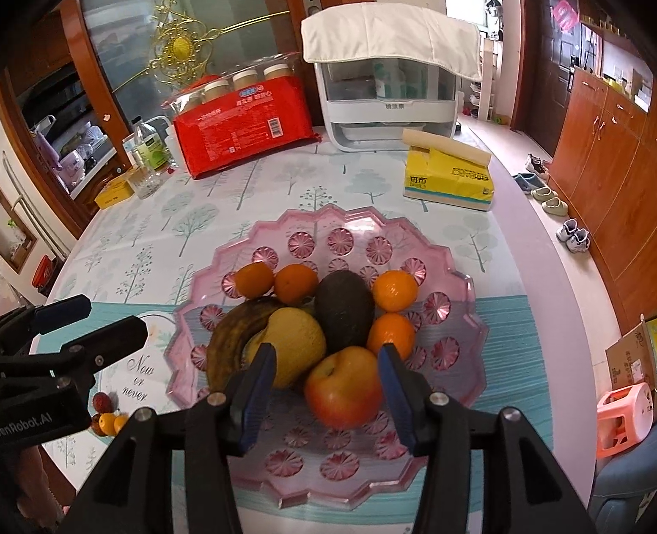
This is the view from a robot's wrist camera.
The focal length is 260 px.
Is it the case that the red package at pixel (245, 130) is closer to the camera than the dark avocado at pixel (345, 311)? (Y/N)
N
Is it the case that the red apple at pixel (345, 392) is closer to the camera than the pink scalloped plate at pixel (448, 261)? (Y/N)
Y
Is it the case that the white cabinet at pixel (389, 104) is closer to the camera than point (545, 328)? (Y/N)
N
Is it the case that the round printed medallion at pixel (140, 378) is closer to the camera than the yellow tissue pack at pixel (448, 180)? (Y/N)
Y
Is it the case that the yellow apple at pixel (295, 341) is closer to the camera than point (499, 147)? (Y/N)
Y
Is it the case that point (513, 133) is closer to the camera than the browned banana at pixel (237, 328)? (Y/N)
N
